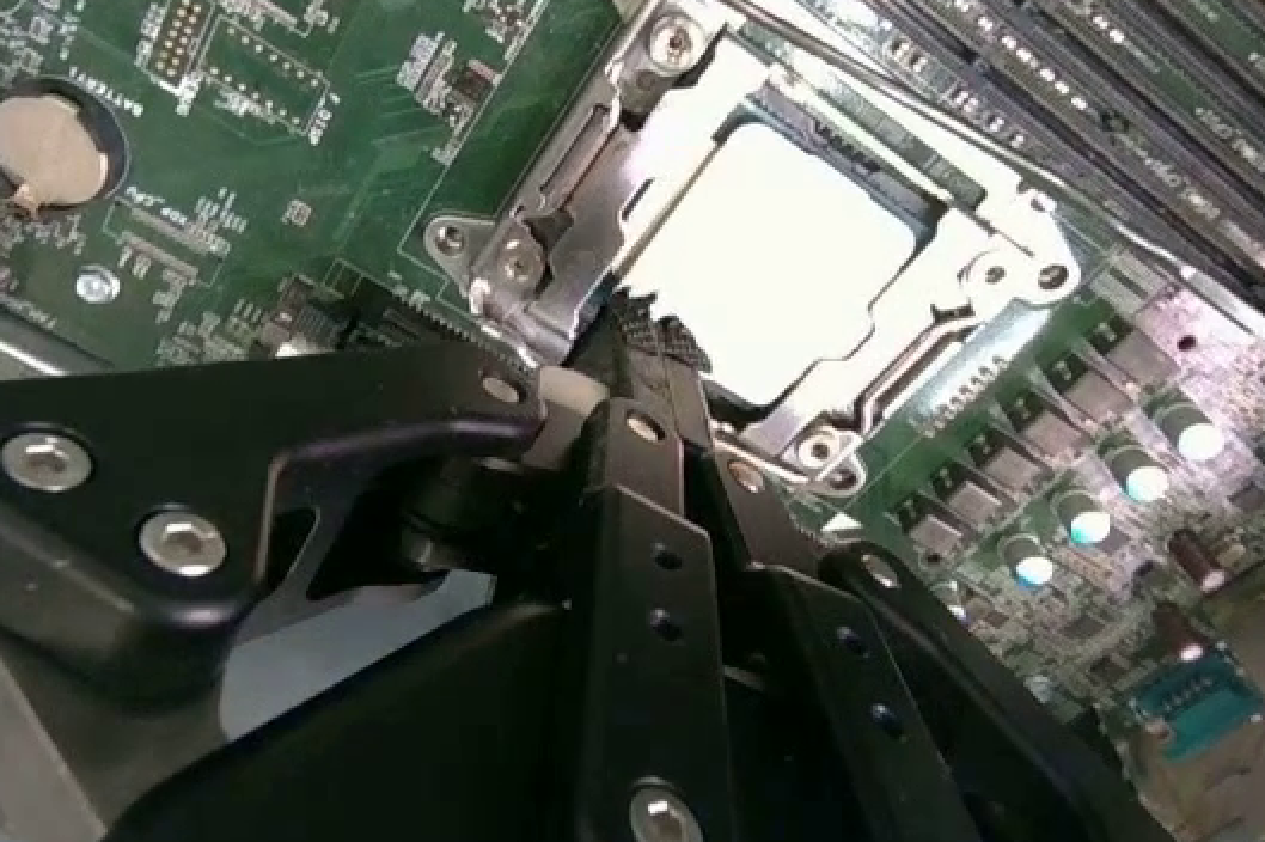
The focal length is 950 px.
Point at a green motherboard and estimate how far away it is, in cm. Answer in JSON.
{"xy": [288, 63], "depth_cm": 15.7}
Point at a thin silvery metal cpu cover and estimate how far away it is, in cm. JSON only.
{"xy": [601, 156], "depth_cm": 15.8}
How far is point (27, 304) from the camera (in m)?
0.185
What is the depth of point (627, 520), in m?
0.095
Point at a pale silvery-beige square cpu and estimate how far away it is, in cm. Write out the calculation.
Position in the image: (778, 254)
Edges: (708, 350), (842, 176)
Span in pixels = √((842 - 708)² + (350 - 176)²) = 220 px
Real span ≈ 3.8 cm
Depth = focal length · real span / span in pixels = 950 · 3.8 / 220 = 16.4 cm
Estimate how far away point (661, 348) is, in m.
0.151
